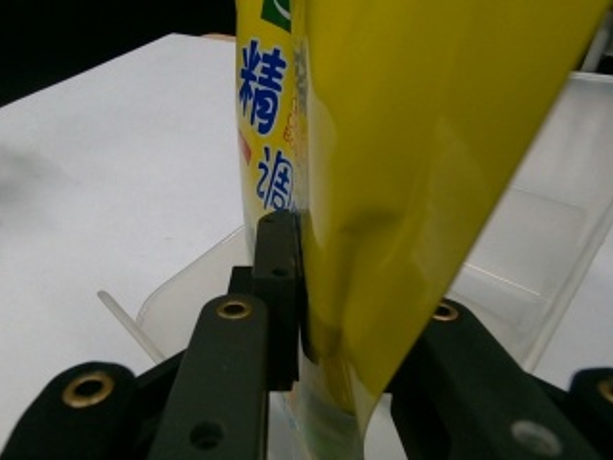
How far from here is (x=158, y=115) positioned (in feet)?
1.47

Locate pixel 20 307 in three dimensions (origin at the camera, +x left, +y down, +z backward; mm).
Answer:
(190, 52, -262)

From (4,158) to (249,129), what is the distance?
423mm

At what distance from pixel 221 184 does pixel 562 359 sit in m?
0.26

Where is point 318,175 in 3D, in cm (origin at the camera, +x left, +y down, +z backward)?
(-0.2, -0.8, -6.1)

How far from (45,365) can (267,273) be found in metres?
0.21

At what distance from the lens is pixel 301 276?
8.9cm

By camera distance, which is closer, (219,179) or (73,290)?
(73,290)

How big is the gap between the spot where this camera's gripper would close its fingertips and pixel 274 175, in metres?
0.03

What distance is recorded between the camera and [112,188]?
1.160ft

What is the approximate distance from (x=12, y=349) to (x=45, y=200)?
159 millimetres

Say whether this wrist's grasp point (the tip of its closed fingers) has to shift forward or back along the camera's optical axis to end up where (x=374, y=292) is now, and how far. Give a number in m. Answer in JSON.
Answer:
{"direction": "back", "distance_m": 0.049}

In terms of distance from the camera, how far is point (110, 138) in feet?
1.38

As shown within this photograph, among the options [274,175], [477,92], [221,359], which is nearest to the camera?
[477,92]

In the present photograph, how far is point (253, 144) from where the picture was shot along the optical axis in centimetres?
12.0

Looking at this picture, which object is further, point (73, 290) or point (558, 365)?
point (73, 290)

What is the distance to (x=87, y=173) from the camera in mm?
375

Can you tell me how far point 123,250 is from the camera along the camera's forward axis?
293mm

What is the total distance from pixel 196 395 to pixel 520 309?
22.1 cm

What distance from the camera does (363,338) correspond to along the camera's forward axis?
69mm

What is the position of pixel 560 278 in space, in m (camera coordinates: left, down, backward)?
(-0.136, 0.026, -0.233)

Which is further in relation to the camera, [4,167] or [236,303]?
[4,167]

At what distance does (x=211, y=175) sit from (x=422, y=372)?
312 mm

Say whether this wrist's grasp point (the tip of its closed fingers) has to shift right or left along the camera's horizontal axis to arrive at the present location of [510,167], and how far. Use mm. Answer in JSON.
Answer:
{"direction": "right", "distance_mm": 20}

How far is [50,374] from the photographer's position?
22.4cm

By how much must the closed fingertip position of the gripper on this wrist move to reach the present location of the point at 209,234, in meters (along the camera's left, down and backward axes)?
(0.071, -0.003, -0.186)

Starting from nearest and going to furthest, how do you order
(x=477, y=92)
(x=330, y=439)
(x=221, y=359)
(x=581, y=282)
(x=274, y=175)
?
(x=477, y=92)
(x=221, y=359)
(x=330, y=439)
(x=274, y=175)
(x=581, y=282)
